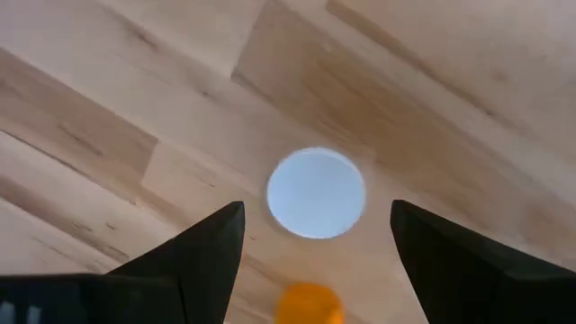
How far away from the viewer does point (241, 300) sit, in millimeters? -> 173 mm
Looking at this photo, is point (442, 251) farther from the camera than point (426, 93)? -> nope
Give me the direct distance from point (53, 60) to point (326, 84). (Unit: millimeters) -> 131 mm
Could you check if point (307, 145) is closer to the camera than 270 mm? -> yep
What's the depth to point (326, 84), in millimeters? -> 125 mm
